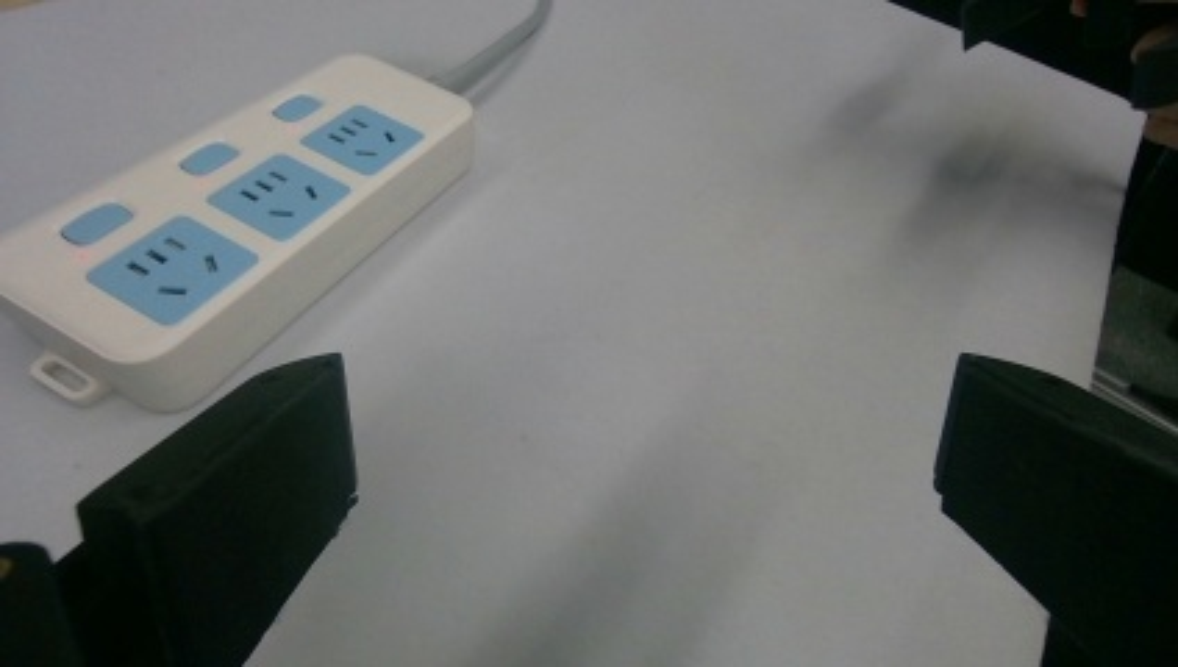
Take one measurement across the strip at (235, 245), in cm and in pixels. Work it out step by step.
Actual span ~ 16.3 cm
Endpoints: (46, 347), (471, 121)
Span in the image = sqrt((471 - 46)**2 + (347 - 121)**2) = 481 px
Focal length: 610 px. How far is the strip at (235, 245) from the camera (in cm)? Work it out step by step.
Depth = focal length * actual span / span in the image = 610 * 16.3 / 481 = 20.7 cm
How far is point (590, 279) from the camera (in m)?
0.250
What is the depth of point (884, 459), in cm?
21.9
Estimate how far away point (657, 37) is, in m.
0.387
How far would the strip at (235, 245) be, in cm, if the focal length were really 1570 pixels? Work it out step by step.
Depth = focal length * actual span / span in the image = 1570 * 16.3 / 481 = 53.2 cm
